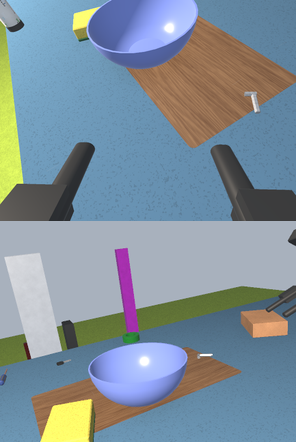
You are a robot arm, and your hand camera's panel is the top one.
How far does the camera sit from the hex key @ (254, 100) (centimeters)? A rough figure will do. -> 28
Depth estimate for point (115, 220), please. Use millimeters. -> 225
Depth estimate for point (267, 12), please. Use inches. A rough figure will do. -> 16
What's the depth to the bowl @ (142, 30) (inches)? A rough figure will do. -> 16
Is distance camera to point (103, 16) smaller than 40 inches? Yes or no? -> yes
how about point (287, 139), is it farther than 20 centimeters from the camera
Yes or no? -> yes
